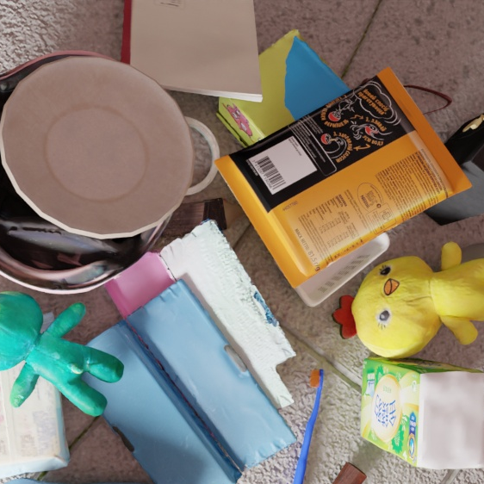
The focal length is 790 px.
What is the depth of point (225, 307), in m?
0.878
